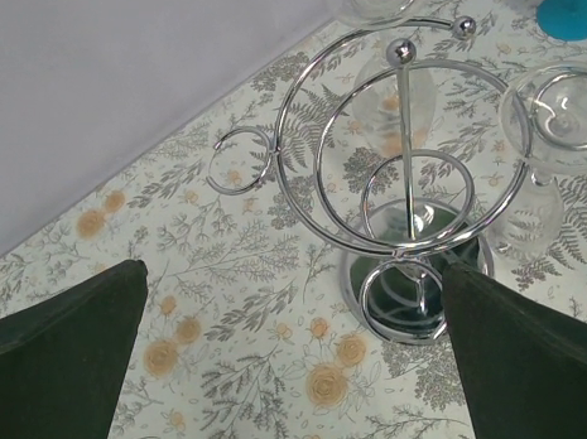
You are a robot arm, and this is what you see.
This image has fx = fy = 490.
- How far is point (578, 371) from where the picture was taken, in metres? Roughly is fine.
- about 0.08m
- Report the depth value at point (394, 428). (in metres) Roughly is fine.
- about 0.44m
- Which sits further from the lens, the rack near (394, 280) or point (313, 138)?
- point (313, 138)
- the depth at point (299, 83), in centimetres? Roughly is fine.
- about 31cm
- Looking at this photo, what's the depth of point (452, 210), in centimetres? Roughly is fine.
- about 48cm
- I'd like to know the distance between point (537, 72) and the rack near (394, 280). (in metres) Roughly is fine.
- about 0.25m
